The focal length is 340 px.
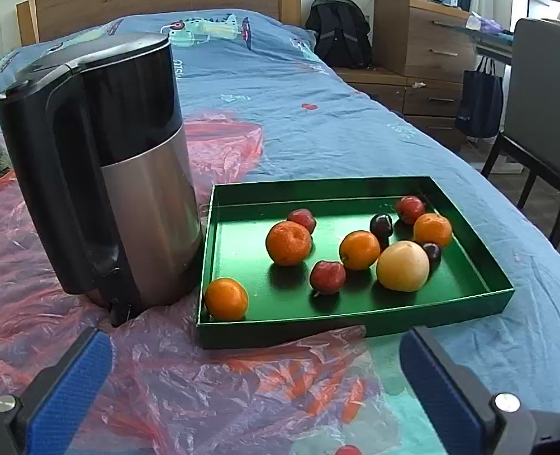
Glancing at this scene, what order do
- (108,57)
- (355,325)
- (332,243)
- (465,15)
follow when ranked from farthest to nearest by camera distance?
(465,15), (332,243), (355,325), (108,57)

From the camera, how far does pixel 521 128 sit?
2.951 ft

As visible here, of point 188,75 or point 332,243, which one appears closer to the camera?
point 332,243

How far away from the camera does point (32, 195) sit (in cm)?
15.5

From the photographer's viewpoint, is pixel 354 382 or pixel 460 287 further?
pixel 460 287

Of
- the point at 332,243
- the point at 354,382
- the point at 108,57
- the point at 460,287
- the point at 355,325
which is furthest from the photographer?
the point at 332,243

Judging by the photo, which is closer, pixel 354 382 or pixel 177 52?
pixel 354 382

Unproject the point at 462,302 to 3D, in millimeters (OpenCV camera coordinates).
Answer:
(164, 66, 271)

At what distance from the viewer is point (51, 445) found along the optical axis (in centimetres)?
5.8

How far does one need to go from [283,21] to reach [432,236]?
1.655 metres

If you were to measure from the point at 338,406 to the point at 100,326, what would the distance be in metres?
0.218

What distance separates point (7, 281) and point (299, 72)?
109.8cm

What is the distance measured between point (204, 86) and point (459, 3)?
162.5cm

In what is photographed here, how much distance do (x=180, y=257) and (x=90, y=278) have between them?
110mm

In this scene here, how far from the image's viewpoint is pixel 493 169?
1.656 metres

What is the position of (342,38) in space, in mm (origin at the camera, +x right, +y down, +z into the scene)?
(331, -956, 1544)

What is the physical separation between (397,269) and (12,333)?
1.260 feet

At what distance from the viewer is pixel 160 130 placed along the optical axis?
0.237 metres

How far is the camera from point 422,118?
169.6cm

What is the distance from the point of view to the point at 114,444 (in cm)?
18.9

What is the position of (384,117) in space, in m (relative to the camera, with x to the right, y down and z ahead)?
(0.254, -0.264, 0.772)

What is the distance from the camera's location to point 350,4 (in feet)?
5.151

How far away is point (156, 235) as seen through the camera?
10.81 inches
